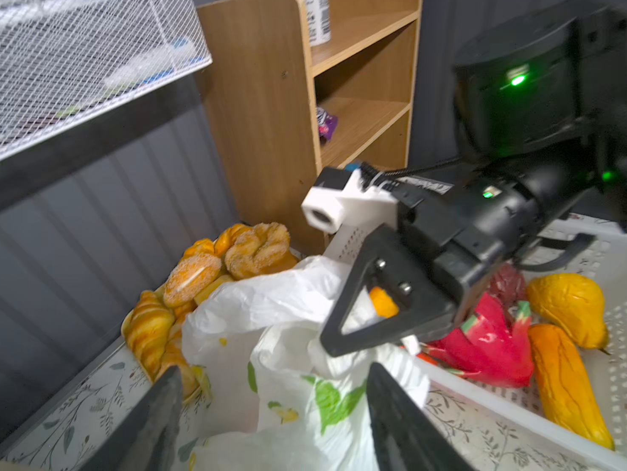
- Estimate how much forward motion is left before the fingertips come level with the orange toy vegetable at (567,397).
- 116 mm
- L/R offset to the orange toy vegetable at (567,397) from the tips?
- 300 mm right
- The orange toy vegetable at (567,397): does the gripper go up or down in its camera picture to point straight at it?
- down
